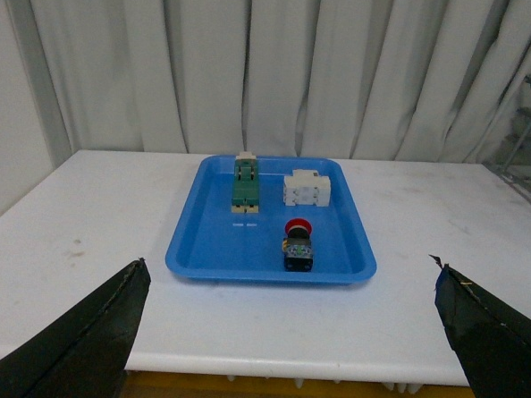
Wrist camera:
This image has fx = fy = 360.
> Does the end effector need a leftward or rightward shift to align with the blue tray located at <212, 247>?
left
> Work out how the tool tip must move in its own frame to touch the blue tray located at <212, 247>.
6.9 cm to the left / 25.5 cm down / 31.9 cm forward
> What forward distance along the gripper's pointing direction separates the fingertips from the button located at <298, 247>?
approx. 28.3 cm
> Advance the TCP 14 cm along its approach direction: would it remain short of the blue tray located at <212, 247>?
yes
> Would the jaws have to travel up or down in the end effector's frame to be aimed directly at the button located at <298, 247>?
down
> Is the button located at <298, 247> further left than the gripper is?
no
